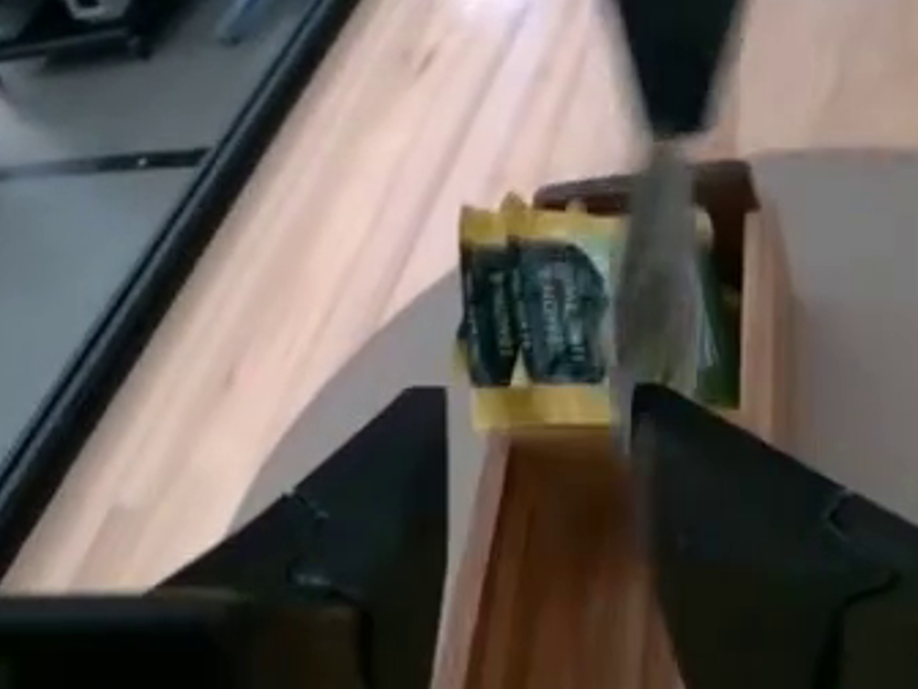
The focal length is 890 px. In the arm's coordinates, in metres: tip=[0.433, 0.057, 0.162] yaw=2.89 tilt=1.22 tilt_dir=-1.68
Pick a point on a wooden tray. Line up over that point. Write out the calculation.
Wooden tray: pixel (555, 682)
Where the gripper would land: below the image
Error right in the image ≈ -0.044 m
Error up in the image ≈ 0.038 m
Image right, in the arm's axes = (cos(yaw), sin(yaw)) = (cos(2.89), sin(2.89)) = (-0.969, 0.249)
Image up, in the arm's axes = (-sin(yaw), cos(yaw)) = (-0.249, -0.969)
Move = error right × image right + error up × image up = -0.044 × (-0.969, 0.249) + 0.038 × (-0.249, -0.969) = (0.033, -0.048) m
New position = tip + move = (0.433, 0.057) + (0.033, -0.048) = (0.466, 0.009) m
Length of the move = √(0.033² + (-0.048)²) = 0.058 m
Lined up before moving (within 0.02 m)? 0.058 ≥ 0.02, so no
